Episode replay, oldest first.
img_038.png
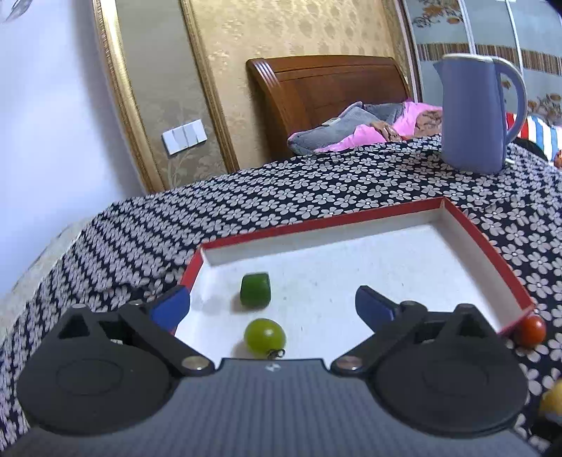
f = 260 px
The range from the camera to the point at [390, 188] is 39.9 cm.
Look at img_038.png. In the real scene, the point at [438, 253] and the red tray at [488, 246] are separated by 6.2 cm, point to point.
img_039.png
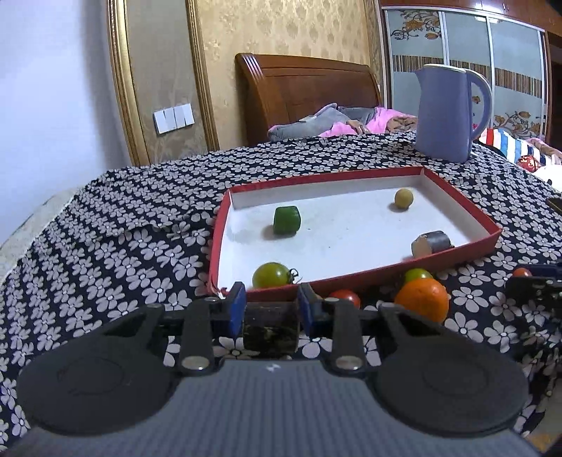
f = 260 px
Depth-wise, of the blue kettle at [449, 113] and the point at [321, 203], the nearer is the point at [321, 203].
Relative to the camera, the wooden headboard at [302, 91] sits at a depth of 140.2 cm.
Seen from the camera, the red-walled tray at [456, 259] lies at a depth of 21.6 cm.
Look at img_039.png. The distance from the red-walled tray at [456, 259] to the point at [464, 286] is 3.0 cm.
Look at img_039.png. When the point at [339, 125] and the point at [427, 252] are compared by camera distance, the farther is the point at [339, 125].
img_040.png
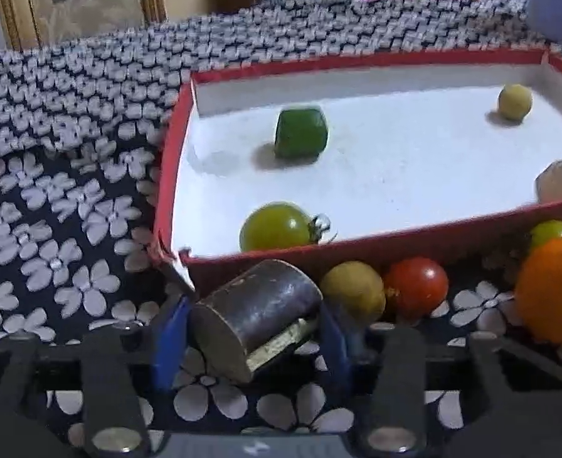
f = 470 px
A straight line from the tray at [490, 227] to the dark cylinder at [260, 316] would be 11.9 cm long.
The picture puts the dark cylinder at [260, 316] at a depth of 13.0 cm.
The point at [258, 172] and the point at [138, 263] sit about 9.7 cm from each other.
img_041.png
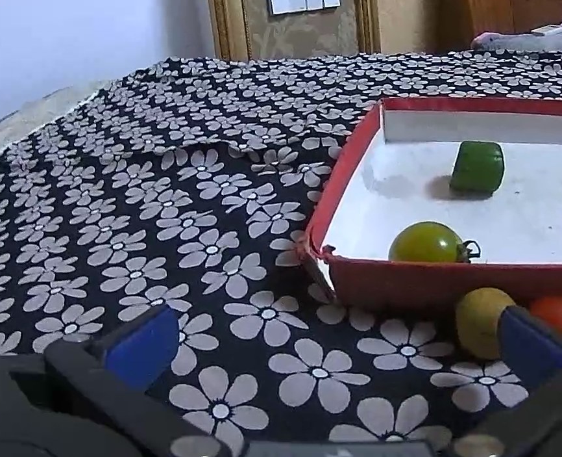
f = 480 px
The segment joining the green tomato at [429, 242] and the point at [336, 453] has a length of 14.7 cm.
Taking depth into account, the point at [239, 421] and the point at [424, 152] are 23.9 cm apart.
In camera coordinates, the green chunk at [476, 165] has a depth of 26.5 cm.
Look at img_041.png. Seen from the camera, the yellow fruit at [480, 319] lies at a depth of 16.7 cm.
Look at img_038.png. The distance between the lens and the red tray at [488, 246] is 19.4 cm.
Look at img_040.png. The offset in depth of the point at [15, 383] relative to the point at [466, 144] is -21.9 cm.
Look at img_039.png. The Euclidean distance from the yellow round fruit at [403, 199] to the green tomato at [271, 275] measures 21.8 cm.
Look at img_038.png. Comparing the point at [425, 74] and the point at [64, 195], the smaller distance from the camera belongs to the point at [64, 195].
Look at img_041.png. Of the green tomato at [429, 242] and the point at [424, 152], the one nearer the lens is the green tomato at [429, 242].
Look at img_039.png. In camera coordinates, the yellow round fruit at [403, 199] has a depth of 31.9 cm.
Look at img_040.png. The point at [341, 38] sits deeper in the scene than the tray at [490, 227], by 30.2 cm.
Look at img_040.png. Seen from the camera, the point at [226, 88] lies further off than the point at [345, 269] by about 14.3 cm.
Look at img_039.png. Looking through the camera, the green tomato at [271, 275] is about 21.6 cm away.
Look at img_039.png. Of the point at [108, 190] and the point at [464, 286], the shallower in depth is the point at [464, 286].
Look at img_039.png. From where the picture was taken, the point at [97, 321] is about 20.5 cm away.
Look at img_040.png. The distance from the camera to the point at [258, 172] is 28.3 cm.
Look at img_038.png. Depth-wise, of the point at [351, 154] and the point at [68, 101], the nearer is the point at [351, 154].
